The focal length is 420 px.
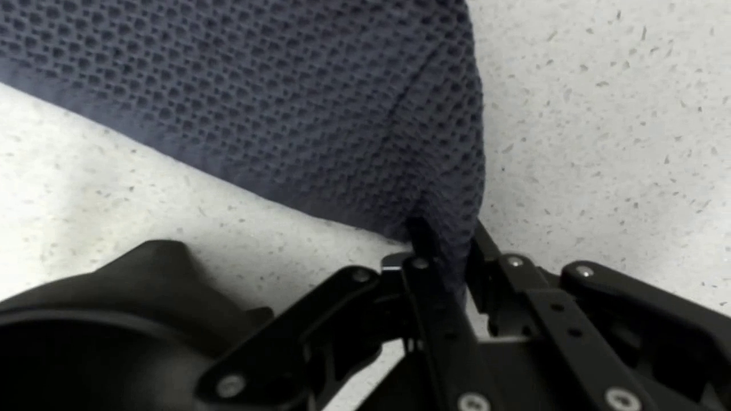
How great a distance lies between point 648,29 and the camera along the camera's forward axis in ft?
0.471

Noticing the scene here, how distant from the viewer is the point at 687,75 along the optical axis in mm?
151

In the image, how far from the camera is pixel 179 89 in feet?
0.489

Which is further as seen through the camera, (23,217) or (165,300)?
(23,217)

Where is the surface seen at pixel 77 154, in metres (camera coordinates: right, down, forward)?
(-0.114, -0.018, 0.163)

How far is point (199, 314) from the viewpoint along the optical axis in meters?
0.135

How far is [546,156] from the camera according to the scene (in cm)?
16.5

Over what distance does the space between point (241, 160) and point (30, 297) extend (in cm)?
7.8

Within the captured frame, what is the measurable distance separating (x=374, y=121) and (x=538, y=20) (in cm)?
6.5

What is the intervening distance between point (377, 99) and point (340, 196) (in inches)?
1.63

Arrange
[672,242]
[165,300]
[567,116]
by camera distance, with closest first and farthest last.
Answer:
[165,300]
[567,116]
[672,242]

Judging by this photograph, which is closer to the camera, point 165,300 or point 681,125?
point 165,300

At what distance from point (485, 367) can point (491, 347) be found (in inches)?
0.53

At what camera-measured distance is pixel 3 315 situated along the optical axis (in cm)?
11.7

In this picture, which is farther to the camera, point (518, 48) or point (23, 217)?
point (23, 217)

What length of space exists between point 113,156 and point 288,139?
0.070 meters

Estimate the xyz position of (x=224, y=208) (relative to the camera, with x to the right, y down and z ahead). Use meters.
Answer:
(-0.061, 0.003, 0.174)

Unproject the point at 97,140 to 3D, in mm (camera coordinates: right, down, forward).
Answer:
(-104, -23, 160)

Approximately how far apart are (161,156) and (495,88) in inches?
5.14

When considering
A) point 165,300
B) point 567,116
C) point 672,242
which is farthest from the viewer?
point 672,242

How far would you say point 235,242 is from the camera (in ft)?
0.597

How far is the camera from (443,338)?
8.7 centimetres

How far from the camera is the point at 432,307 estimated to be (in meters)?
0.098
